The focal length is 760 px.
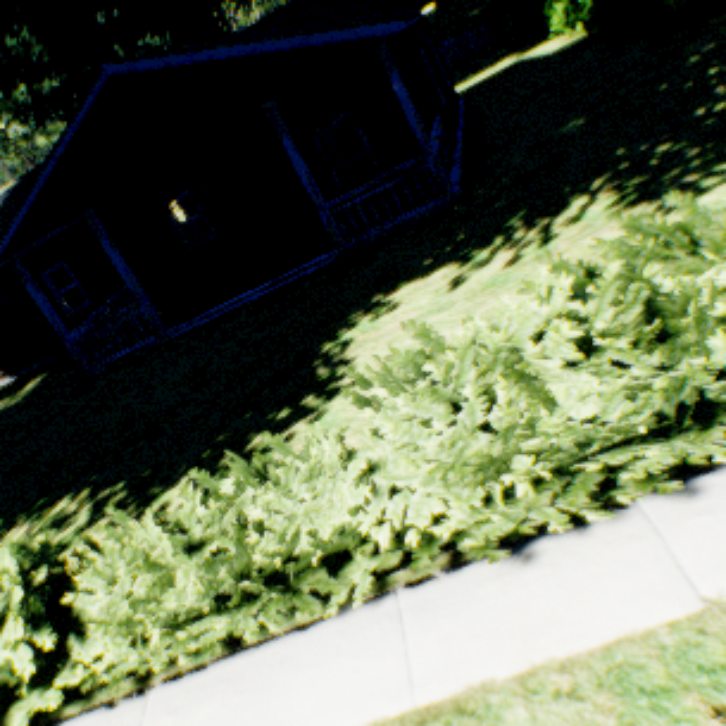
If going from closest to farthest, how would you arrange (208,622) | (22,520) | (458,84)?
(208,622) → (22,520) → (458,84)

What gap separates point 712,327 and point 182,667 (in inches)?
185

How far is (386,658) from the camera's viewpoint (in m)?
5.15

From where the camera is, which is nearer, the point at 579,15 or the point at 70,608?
the point at 70,608

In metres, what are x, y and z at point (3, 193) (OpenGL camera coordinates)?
(-13.59, 6.31, -27.31)

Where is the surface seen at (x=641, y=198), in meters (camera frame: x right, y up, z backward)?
(3.71, 2.22, -11.17)

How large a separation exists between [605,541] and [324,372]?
20.4 feet

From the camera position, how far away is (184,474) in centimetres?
1006

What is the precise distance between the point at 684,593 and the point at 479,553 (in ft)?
4.10

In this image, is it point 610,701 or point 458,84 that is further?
point 458,84

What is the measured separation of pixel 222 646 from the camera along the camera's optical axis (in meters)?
6.06

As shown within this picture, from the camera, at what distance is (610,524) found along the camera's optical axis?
5.39 metres

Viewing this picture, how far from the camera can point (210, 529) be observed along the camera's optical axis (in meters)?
6.17

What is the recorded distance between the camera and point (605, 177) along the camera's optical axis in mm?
12846

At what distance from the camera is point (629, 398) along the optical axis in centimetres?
552

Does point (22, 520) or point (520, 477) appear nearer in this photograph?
point (520, 477)

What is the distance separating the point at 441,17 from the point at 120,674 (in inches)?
2180

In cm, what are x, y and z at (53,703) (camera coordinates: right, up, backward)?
(-261, -287, -599)

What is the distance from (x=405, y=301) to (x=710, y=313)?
708 cm

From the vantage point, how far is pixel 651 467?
16.9 feet

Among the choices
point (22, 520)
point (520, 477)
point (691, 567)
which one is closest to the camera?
point (691, 567)

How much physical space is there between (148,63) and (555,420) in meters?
13.1

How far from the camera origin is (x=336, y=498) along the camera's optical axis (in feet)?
19.9
